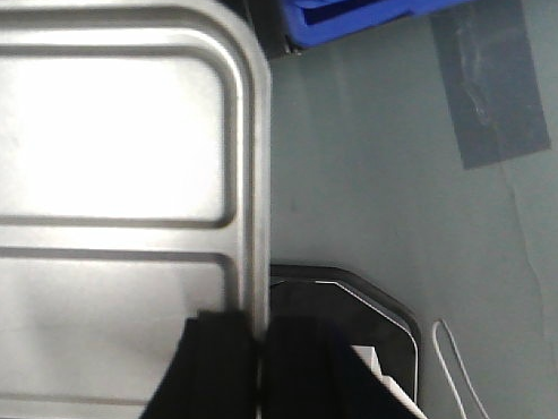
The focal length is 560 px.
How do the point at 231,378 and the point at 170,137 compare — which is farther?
the point at 170,137

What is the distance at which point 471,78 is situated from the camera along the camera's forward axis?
936 mm

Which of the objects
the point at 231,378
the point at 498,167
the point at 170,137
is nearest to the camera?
the point at 231,378

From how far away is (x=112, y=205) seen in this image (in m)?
0.117

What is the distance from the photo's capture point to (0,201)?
0.121 metres

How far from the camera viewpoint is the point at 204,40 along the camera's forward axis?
0.383 feet

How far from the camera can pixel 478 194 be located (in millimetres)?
911

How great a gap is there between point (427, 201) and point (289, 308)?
1.322 ft

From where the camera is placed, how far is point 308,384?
0.094 metres

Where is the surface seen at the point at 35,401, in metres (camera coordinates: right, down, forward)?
(-0.059, 0.047, 0.134)

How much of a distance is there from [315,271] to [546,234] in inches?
16.62

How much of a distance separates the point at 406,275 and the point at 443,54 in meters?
0.375

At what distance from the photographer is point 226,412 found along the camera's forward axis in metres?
0.085

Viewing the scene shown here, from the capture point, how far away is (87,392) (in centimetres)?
13.3

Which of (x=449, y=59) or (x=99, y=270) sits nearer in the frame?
(x=99, y=270)

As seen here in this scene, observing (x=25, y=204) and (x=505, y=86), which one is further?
(x=505, y=86)

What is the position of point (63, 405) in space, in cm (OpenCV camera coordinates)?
(-5.2, 4.7, 13.4)

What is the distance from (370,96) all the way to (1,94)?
85.3 centimetres

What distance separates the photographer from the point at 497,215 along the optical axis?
2.995 feet

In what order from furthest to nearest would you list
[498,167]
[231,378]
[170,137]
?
[498,167], [170,137], [231,378]

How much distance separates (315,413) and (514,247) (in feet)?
2.982

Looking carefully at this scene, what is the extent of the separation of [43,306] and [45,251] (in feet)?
0.046

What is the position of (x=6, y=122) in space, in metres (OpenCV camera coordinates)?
(-0.058, -0.018, 0.116)
